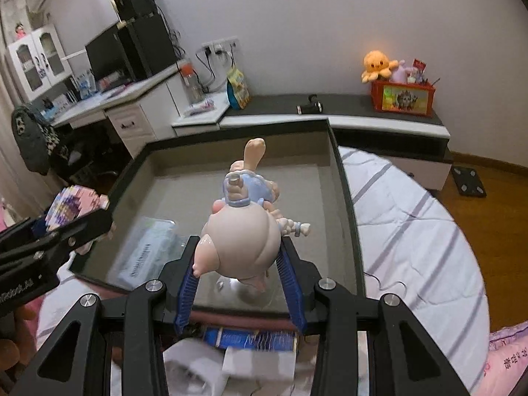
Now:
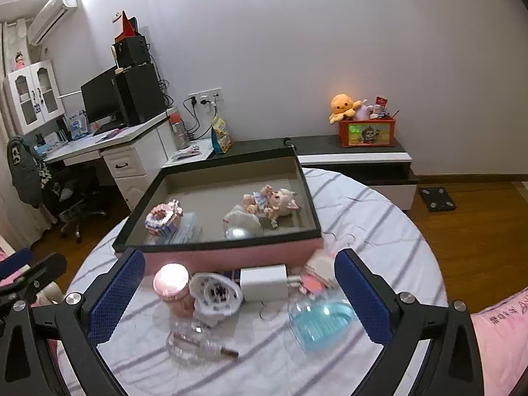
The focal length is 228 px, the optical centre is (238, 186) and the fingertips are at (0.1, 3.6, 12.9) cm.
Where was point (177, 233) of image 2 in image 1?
[147, 256]
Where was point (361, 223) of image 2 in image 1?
[417, 260]
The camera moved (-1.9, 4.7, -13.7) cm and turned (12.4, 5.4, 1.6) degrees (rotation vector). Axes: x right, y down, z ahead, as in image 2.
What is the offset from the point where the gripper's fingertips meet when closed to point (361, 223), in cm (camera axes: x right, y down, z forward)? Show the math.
Same point in image 1: (417, 260)
Lens distortion: too large to triangulate
Depth by eye ≈ 29.2 cm
Right of the camera ≈ 17.8 cm
Down from the camera ≈ 5.3 cm
Offset = (right, down, depth) − fingertips = (17.8, 5.3, 29.2) − (0.1, 3.6, 12.9) = (17.7, 1.7, 16.3) cm
Between the fingers? no
